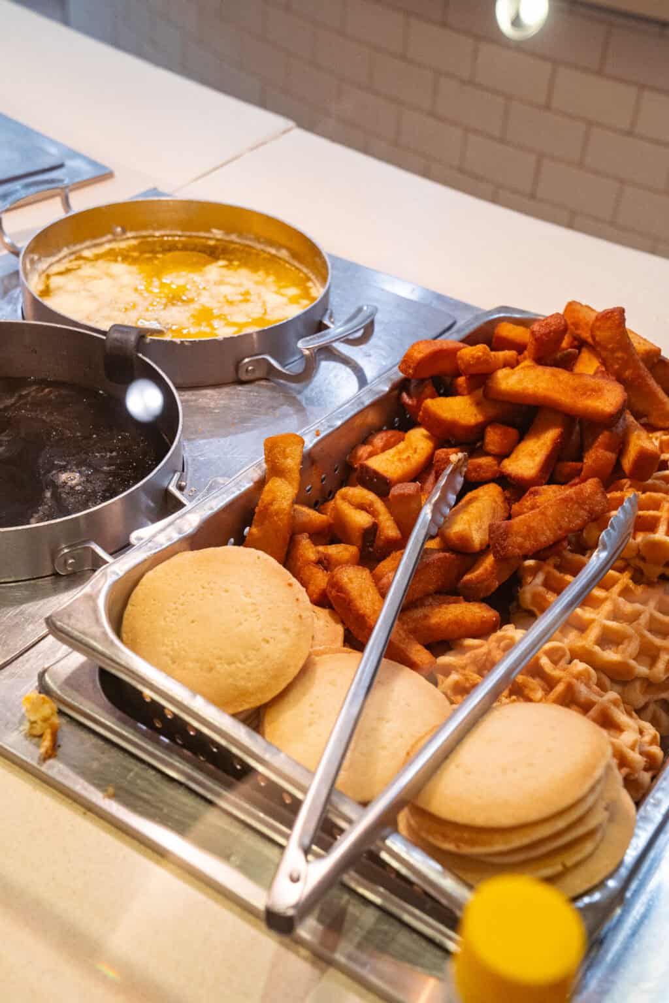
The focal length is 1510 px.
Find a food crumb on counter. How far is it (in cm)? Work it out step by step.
Position in the image: (42, 722)
Edge pixels: (33, 690), (51, 758)
Size in pixels = sqrt((51 - 33)^2 + (758 - 690)^2) = 70 px
Actual size: about 4.0 cm
Depth = focal length * actual size / size in pixels = 1510 * 4.0 / 70 = 86.3 cm
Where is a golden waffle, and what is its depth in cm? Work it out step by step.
Position in the image: (560, 691)
Edge pixels: (455, 643), (661, 751)
Size in pixels = sqrt((661 - 455)^2 + (751 - 643)^2) = 233 px
Actual size: about 12.8 cm
Depth = focal length * actual size / size in pixels = 1510 * 12.8 / 233 = 83.0 cm
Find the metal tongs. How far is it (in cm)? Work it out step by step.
Position in the image: (429, 758)
Edge pixels: (265, 919), (630, 497)
Size in pixels = sqrt((630 - 265)^2 + (919 - 497)^2) = 558 px
Actual size: about 27.3 cm
Depth = focal length * actual size / size in pixels = 1510 * 27.3 / 558 = 73.9 cm
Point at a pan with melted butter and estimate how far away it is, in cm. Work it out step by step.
Position in the image: (178, 286)
Edge pixels: (37, 282), (320, 290)
Size in pixels = sqrt((320 - 37)^2 + (290 - 282)^2) = 283 px
Actual size: about 23.4 cm
Depth = focal length * actual size / size in pixels = 1510 * 23.4 / 283 = 124.9 cm
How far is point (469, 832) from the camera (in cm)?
72.1
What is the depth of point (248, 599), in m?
0.835
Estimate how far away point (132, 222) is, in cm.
131.3
